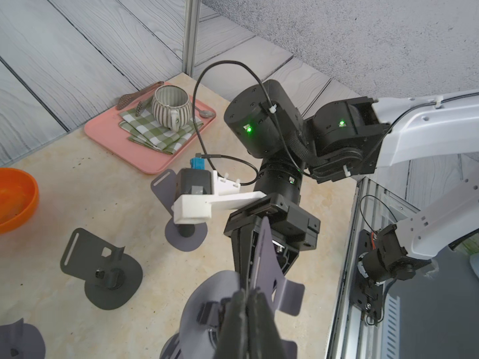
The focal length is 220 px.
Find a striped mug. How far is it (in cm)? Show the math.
Pixel: (171, 101)
Edge pixels: (157, 120), (185, 92)
Apparent size = √((185 − 157)² + (120 − 92)²) = 40 px
Physical size ≈ 10.2 cm
Distance = focal length × physical size / apparent size = 220 × 10.2 / 40 = 56.1 cm
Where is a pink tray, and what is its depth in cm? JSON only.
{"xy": [101, 128], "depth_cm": 54.8}
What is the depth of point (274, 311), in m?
0.209
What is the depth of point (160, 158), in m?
0.550
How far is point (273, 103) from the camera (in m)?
0.214
